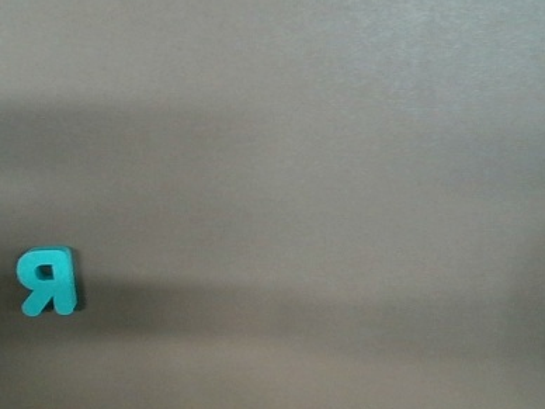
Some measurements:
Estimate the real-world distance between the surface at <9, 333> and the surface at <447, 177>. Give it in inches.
about 9.1 inches
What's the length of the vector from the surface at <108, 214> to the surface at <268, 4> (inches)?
about 4.8 inches
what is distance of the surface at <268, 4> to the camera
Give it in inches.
about 9.5 inches
